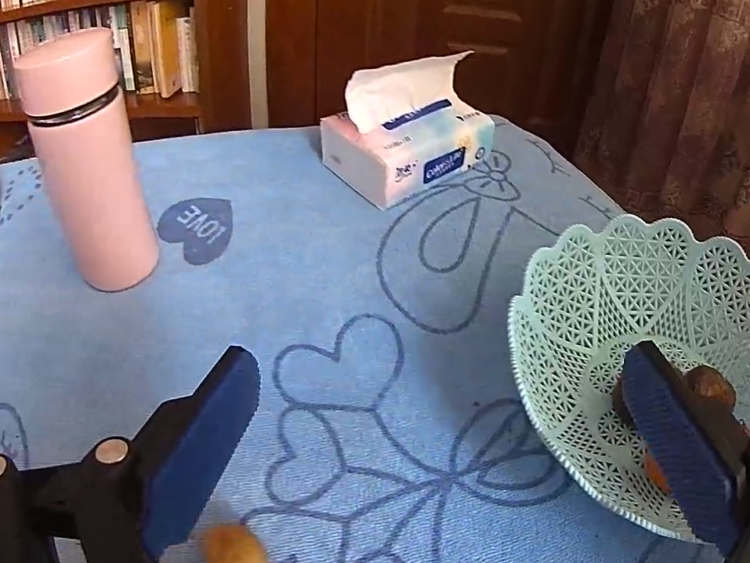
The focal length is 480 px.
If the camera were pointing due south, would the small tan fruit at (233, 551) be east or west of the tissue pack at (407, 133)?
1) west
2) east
2)
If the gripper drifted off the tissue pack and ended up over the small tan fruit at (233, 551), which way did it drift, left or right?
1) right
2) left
2)
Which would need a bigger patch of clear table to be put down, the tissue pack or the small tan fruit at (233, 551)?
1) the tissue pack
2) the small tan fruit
1)
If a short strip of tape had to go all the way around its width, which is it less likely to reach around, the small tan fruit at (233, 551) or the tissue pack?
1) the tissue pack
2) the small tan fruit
1)
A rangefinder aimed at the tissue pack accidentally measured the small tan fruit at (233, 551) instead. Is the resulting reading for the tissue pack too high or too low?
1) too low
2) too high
1)
